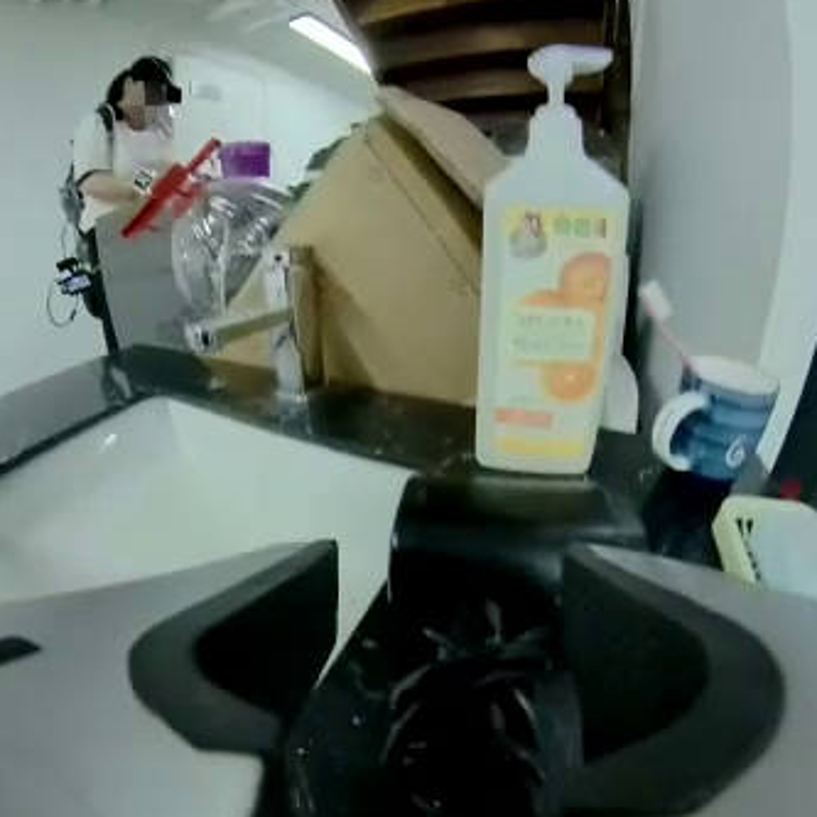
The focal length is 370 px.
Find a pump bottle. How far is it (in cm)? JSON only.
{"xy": [550, 325], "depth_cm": 24.2}
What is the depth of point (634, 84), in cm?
155.1
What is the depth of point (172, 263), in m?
0.463
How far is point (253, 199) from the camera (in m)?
0.486
